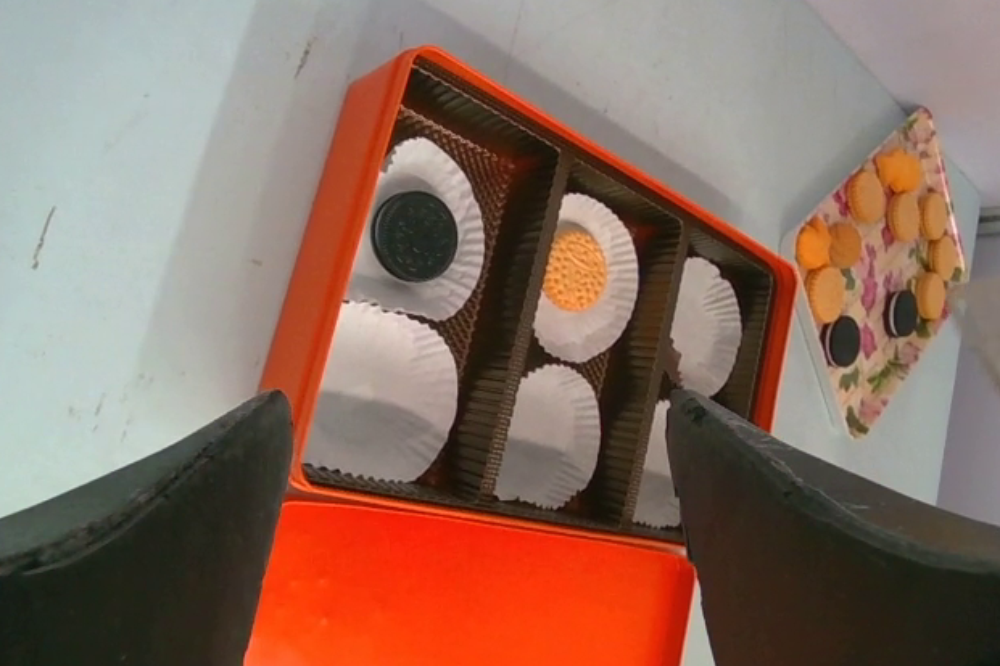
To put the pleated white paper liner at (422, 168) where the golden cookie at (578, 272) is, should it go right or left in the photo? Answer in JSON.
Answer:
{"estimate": "right"}
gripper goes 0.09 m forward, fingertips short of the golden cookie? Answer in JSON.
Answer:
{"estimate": true}
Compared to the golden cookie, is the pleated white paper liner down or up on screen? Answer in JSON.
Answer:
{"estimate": "up"}
